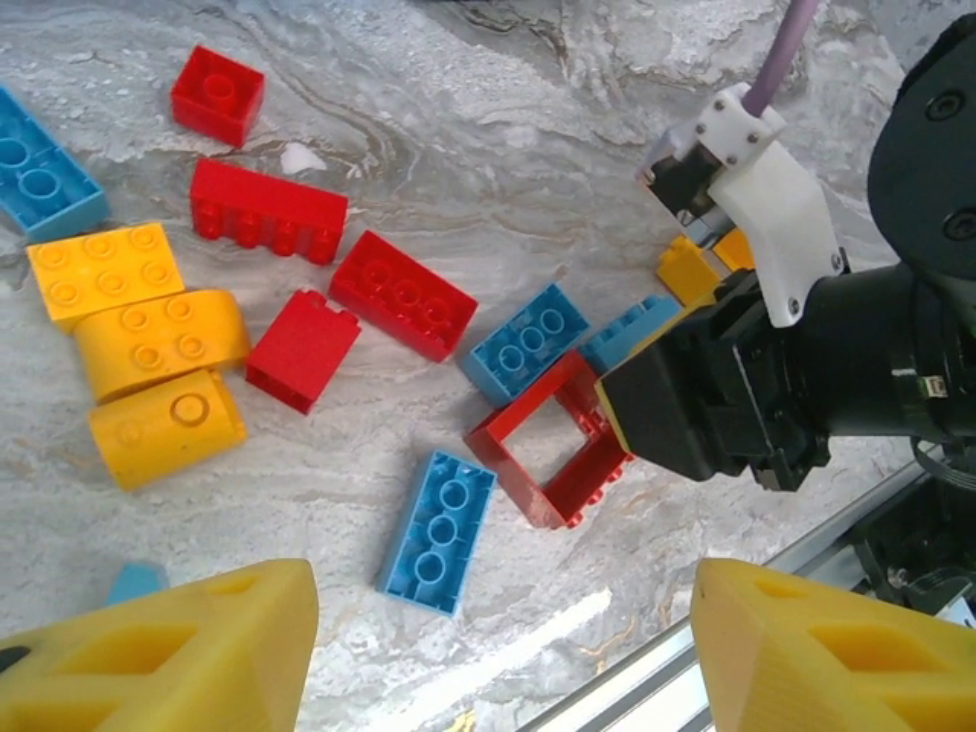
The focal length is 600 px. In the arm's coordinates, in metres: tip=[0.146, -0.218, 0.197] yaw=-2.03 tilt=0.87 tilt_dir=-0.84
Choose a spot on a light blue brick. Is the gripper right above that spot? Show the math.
Light blue brick: pixel (520, 351)
Going straight down, the gripper lands at: (331, 582)
Gap right in the picture ~ 0.078 m
Gap up in the picture ~ 0.107 m
Picture right, in the arm's axes = (cos(yaw), sin(yaw)) = (cos(-2.03), sin(-2.03)) = (-0.443, -0.896)
Picture up, in the arm's axes = (-sin(yaw), cos(yaw)) = (0.896, -0.443)
Move = gap right * picture right + gap up * picture up = 0.078 * (-0.443, -0.896) + 0.107 * (0.896, -0.443) = (0.061, -0.117) m
New position = tip + move = (0.146, -0.218) + (0.061, -0.117) = (0.207, -0.335) m
Distance to move = sqrt(0.061**2 + (-0.117)**2) = 0.132 m
Lined up (within 0.02 m)? 0.132 >= 0.02, so no
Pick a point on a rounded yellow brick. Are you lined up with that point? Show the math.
Rounded yellow brick: pixel (154, 433)
Going straight down, the gripper lands at: (331, 582)
Gap right in the picture ~ -0.072 m
Gap up in the picture ~ 0.051 m
Picture right, in the arm's axes = (cos(yaw), sin(yaw)) = (cos(-2.03), sin(-2.03)) = (-0.443, -0.896)
Picture up, in the arm's axes = (-sin(yaw), cos(yaw)) = (0.896, -0.443)
Move = gap right * picture right + gap up * picture up = -0.072 * (-0.443, -0.896) + 0.051 * (0.896, -0.443) = (0.078, 0.042) m
New position = tip + move = (0.146, -0.218) + (0.078, 0.042) = (0.224, -0.176) m
Distance to move = sqrt(0.078**2 + 0.042**2) = 0.089 m
Lined up (within 0.02 m)? 0.089 >= 0.02, so no
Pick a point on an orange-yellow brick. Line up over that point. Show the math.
Orange-yellow brick: pixel (96, 273)
Going straight down, the gripper lands at: (331, 582)
Gap right in the picture ~ -0.104 m
Gap up in the picture ~ 0.114 m
Picture right, in the arm's axes = (cos(yaw), sin(yaw)) = (cos(-2.03), sin(-2.03)) = (-0.443, -0.896)
Picture up, in the arm's axes = (-sin(yaw), cos(yaw)) = (0.896, -0.443)
Move = gap right * picture right + gap up * picture up = -0.104 * (-0.443, -0.896) + 0.114 * (0.896, -0.443) = (0.148, 0.043) m
New position = tip + move = (0.146, -0.218) + (0.148, 0.043) = (0.294, -0.175) m
Distance to move = sqrt(0.148**2 + 0.043**2) = 0.154 m
Lined up before the move (within 0.02 m)? 0.154 >= 0.02, so no
